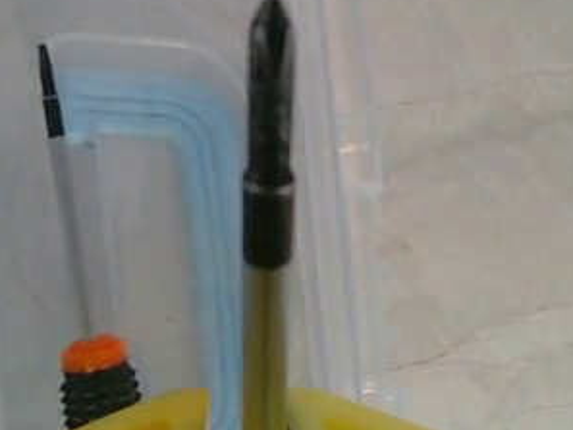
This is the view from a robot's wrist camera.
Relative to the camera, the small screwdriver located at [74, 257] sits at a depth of 9 in.
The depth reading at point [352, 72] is 9 in.
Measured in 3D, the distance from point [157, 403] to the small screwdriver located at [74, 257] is 6 in.
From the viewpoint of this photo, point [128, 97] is 9 in away.
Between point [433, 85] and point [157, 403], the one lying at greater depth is point [433, 85].
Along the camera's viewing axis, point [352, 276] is 10 in out.
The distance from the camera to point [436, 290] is 10 in.
